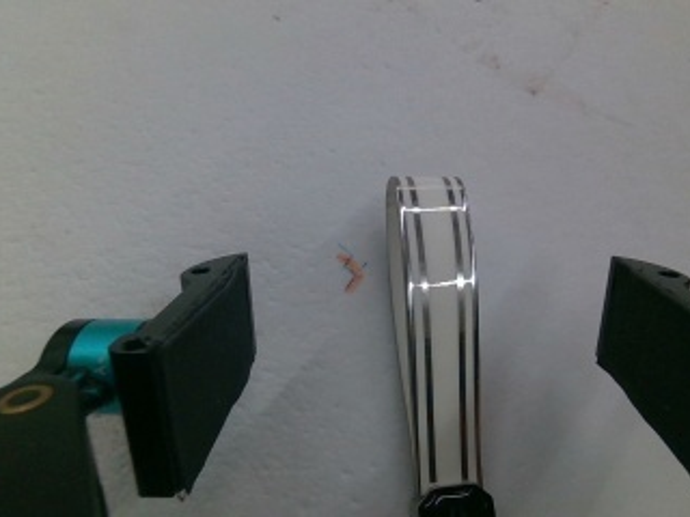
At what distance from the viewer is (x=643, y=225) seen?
0.451 ft

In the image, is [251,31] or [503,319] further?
[251,31]

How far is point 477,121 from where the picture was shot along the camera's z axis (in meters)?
0.15

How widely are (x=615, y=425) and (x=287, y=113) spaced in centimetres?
12.6

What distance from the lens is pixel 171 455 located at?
0.07m

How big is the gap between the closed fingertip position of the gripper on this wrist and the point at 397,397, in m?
0.03

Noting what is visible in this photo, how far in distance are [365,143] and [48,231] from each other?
0.289ft

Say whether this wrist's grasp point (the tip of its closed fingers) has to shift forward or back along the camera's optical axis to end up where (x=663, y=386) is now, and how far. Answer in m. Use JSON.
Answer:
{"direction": "back", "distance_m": 0.037}

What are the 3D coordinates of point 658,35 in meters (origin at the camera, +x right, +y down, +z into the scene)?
(0.122, -0.087, 0.172)

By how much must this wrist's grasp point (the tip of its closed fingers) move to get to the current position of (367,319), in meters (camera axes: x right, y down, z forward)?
(-0.013, 0.008, 0.008)

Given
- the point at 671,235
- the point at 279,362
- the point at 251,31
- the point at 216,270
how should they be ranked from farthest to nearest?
1. the point at 251,31
2. the point at 671,235
3. the point at 279,362
4. the point at 216,270

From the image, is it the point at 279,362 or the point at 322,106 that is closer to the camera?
the point at 279,362

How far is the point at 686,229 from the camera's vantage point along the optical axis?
0.14 metres

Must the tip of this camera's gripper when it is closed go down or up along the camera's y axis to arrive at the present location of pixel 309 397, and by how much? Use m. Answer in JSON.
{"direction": "down", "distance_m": 0.026}

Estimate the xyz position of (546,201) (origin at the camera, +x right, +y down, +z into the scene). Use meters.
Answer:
(0.061, -0.017, 0.138)

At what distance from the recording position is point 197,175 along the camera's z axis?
0.13m

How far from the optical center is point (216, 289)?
8.2 centimetres

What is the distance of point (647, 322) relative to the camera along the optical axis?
0.260 ft

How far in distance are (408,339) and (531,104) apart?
9.8cm

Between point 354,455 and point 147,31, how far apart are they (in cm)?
14.2

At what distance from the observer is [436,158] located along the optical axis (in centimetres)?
14.2

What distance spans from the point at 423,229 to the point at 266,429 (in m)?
0.06

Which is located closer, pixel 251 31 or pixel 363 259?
pixel 363 259

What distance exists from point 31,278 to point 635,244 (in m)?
0.17

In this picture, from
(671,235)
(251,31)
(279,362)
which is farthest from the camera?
(251,31)

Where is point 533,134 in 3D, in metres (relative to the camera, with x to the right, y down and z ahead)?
(0.061, -0.040, 0.148)

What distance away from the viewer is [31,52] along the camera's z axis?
0.482ft
